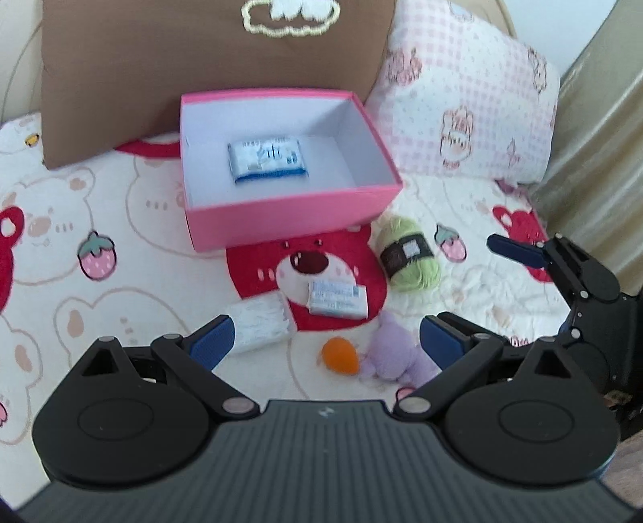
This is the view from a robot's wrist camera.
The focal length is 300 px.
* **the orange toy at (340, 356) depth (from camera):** 34.4 centimetres
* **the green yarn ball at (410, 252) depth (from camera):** 40.5 centimetres
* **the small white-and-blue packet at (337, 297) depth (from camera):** 39.0 centimetres
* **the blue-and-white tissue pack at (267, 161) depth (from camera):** 45.2 centimetres
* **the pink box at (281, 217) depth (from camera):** 36.4 centimetres
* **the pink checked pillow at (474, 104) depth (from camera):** 53.5 centimetres
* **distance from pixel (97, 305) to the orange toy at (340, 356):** 31.9 centimetres
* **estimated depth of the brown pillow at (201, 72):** 37.1 centimetres
